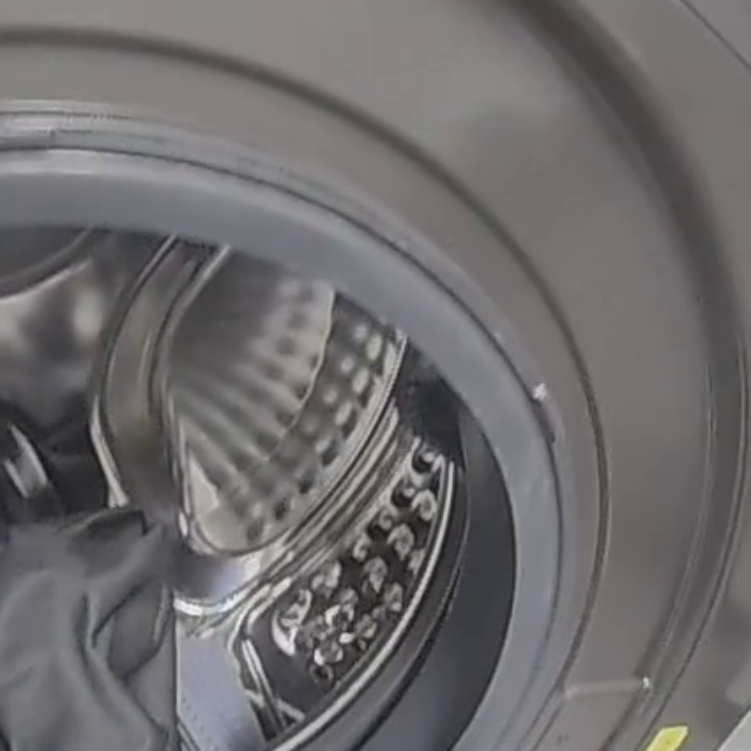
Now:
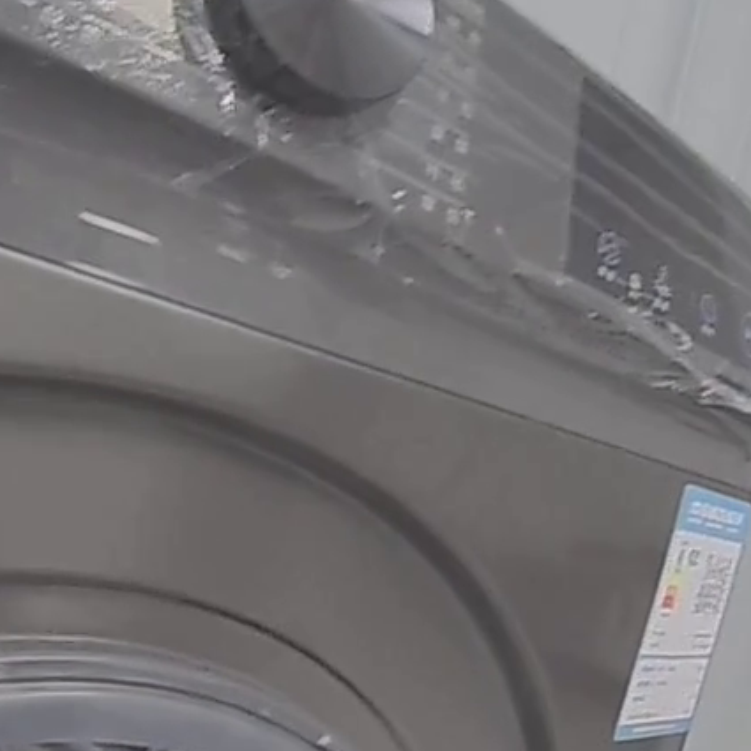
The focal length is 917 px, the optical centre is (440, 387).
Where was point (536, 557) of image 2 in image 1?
out of view
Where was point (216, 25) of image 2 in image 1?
out of view
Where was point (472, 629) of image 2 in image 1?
[705, 354]
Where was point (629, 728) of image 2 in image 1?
out of view
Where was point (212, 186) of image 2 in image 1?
out of view
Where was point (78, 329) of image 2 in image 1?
out of view
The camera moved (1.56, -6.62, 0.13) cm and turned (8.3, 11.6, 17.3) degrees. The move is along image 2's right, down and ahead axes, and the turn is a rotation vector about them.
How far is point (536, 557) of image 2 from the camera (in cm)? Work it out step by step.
In image 1: out of view, so can't triangulate
Estimated depth ≈ 31.1 cm
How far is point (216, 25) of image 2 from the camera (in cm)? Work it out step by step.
In image 1: out of view, so can't triangulate
Estimated depth ≈ 19.6 cm
